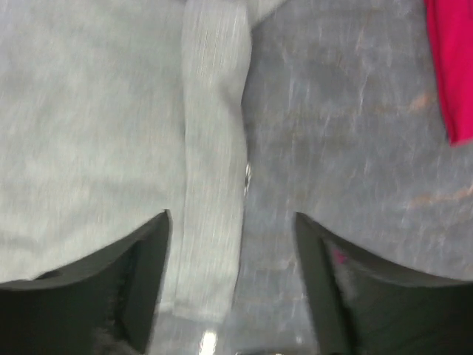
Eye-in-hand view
Q: Would the gripper still be short of the red cloth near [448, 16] after advancing 8 centimetres in the direction it points? Yes or no?
A: Yes.
Q: Does the red cloth lie left or right of the jaws?
A: Right.
